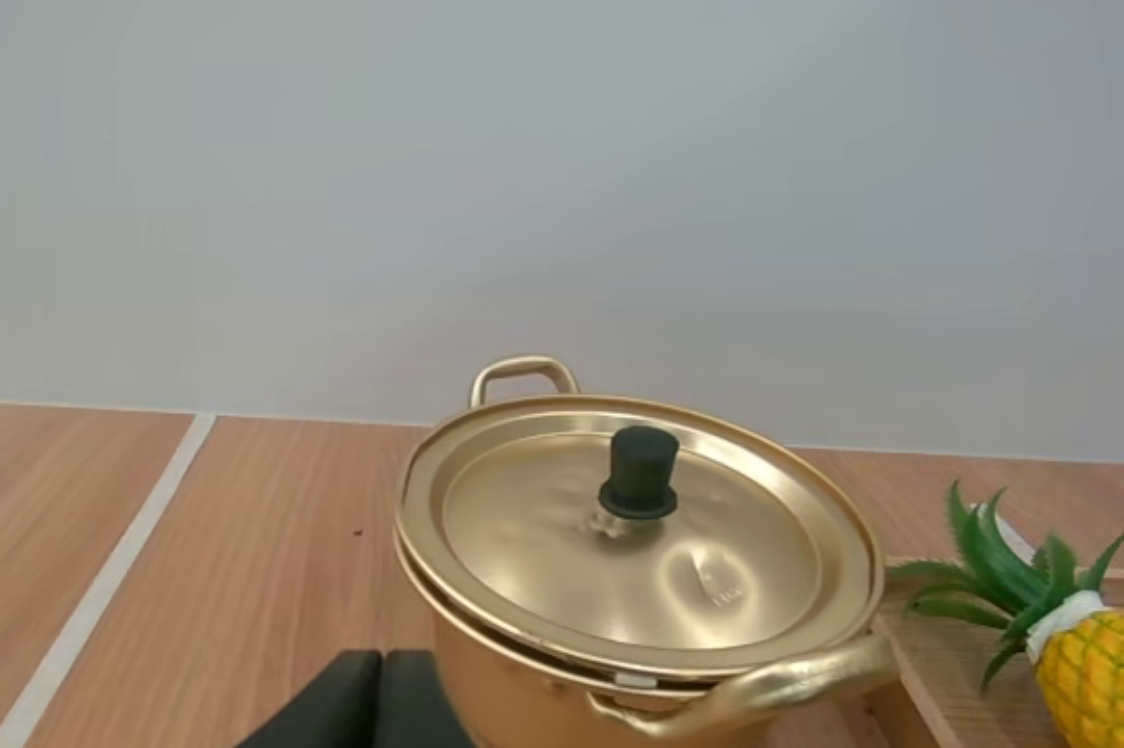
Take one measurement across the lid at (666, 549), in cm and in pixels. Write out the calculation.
Physical size ≈ 16.4 cm
Edges: (411, 457), (864, 621)
Size in the image = √((864 − 411)² + (621 − 457)²) = 482 px
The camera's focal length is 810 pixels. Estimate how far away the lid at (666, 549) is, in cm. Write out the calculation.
Distance = focal length × physical size ÷ size in the image = 810 × 16.4 ÷ 482 = 27.6 cm
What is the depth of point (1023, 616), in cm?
29.2
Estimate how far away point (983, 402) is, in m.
0.484
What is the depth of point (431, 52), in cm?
39.0
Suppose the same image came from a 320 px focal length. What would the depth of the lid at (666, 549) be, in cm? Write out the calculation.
Distance = focal length × physical size ÷ size in the image = 320 × 16.4 ÷ 482 = 10.9 cm
